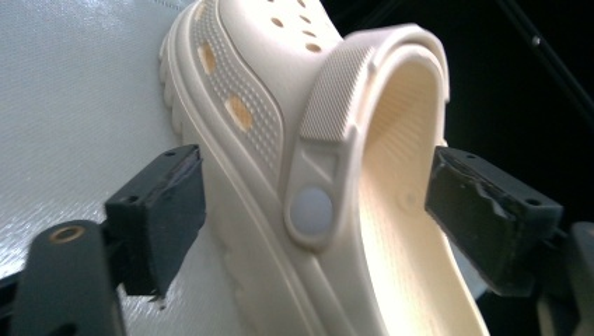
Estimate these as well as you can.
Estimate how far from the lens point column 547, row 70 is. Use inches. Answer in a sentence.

In camera coordinates, point column 547, row 70 has a depth of 18.7 in.

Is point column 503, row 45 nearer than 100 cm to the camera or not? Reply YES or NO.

YES.

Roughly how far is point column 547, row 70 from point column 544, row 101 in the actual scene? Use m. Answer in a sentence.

The 3D distance between point column 547, row 70 and point column 544, row 101 comes to 0.048 m.

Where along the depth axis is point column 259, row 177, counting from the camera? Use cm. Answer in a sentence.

Measured from the camera, point column 259, row 177 is 12.4 cm away.

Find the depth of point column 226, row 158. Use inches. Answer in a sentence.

The distance from the camera to point column 226, row 158 is 5.2 in.

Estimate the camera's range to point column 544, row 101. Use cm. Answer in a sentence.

From the lens, point column 544, row 101 is about 48.8 cm away.

